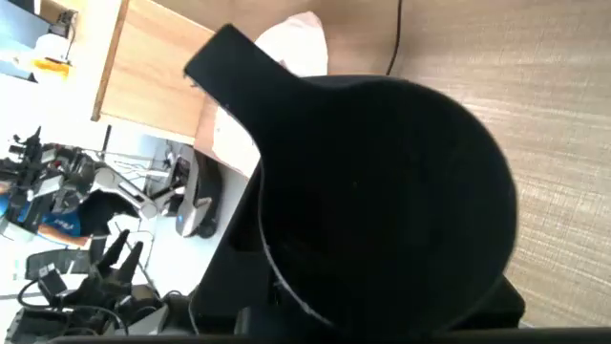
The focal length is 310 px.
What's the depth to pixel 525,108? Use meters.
~0.332 meters
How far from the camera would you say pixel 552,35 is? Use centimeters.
~32.8 centimeters
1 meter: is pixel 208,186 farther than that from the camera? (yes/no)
yes
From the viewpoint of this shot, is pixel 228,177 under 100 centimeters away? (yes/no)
no
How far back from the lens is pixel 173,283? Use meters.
~2.399 meters
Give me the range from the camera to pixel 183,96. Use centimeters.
~88.2 centimeters
